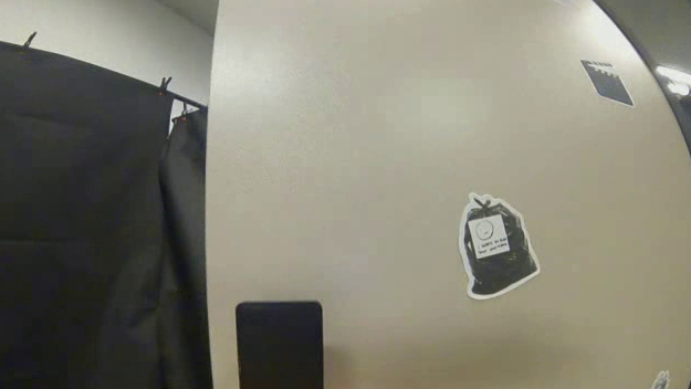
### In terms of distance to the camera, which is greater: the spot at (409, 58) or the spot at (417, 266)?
spot at (409, 58)

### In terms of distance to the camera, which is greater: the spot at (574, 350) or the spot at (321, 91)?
spot at (321, 91)

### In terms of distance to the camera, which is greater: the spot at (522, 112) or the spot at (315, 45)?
spot at (315, 45)

